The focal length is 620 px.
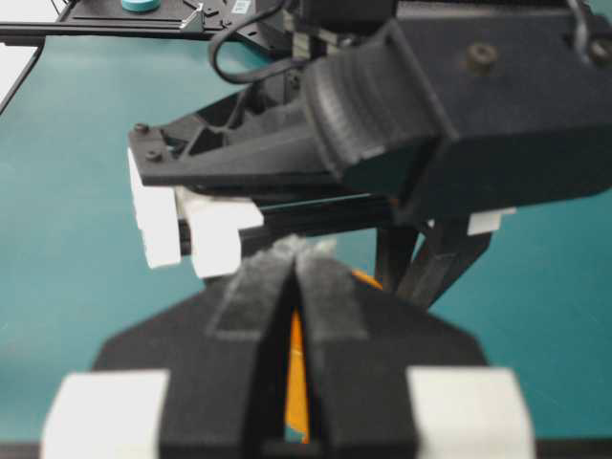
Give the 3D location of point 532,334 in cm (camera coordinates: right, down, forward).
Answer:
(16.1, 6.7, 43.6)

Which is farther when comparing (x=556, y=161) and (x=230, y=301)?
(x=556, y=161)

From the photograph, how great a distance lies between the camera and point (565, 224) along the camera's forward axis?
518 millimetres

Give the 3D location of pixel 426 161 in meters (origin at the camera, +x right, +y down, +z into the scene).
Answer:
(0.024, -0.015, 0.118)

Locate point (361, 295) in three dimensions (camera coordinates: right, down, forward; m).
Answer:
(0.008, 0.008, 0.086)

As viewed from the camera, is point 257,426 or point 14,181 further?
point 14,181

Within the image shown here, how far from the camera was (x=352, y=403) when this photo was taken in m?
0.06

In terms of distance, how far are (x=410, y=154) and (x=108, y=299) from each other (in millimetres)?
378

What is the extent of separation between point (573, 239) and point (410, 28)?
0.43 meters

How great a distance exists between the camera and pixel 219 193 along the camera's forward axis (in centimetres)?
17.8

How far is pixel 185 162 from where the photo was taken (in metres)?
0.17

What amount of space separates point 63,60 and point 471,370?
29.01 inches

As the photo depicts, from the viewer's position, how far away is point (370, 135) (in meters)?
0.11

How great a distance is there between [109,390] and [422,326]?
0.04m

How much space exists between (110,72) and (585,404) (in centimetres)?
57.1

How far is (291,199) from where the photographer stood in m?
0.19

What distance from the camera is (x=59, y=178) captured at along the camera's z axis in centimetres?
55.4

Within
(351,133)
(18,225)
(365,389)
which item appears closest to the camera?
(365,389)

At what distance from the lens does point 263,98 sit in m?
0.21

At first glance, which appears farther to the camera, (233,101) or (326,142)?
(233,101)

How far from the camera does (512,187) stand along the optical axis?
0.13 m

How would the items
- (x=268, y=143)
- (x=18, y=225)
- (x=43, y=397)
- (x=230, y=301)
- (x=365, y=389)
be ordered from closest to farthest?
1. (x=365, y=389)
2. (x=230, y=301)
3. (x=268, y=143)
4. (x=43, y=397)
5. (x=18, y=225)

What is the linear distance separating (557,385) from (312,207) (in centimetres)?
28.4
